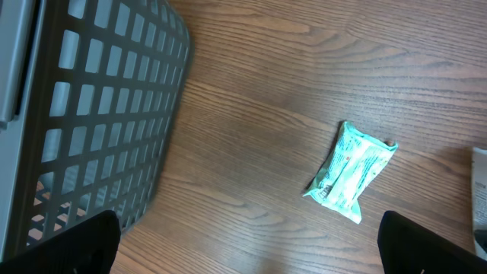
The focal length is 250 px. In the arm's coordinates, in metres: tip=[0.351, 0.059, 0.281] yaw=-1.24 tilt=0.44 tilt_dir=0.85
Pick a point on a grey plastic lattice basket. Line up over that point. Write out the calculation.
Grey plastic lattice basket: at (103, 60)
Spot straight below the gripper: (286, 145)
Offset right in the image ≈ -0.141 m
Offset up in the image ≈ 0.088 m
Image right, in the arm's axes = (cos(yaw), sin(yaw)) = (cos(-1.24), sin(-1.24)) = (0.325, -0.946)
Image up, in the arm's axes = (-sin(yaw), cos(yaw)) = (0.946, 0.325)
Move = offset right × image right + offset up × image up = -0.141 × (0.325, -0.946) + 0.088 × (0.946, 0.325) = (0.037, 0.162) m
Goal = tip + move = (0.351, 0.059) + (0.037, 0.162) = (0.388, 0.221) m
Distance to move = √(0.037² + 0.162²) = 0.166 m
Already lined up (within 0.02 m)? 0.166 ≥ 0.02, so no
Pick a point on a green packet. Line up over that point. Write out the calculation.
Green packet: at (361, 155)
Spot straight below the gripper: (286, 145)
Offset right in the image ≈ 0.102 m
Offset up in the image ≈ -0.010 m
Image right, in the arm's axes = (cos(yaw), sin(yaw)) = (cos(-1.24), sin(-1.24)) = (0.325, -0.946)
Image up, in the arm's axes = (-sin(yaw), cos(yaw)) = (0.946, 0.325)
Move = offset right × image right + offset up × image up = 0.102 × (0.325, -0.946) + (-0.010) × (0.946, 0.325) = (0.024, -0.100) m
Goal = tip + move = (0.351, 0.059) + (0.024, -0.100) = (0.375, -0.041) m
Distance to move = √(0.024² + (-0.100)²) = 0.103 m
Already lined up (within 0.02 m)? 0.103 ≥ 0.02, so no
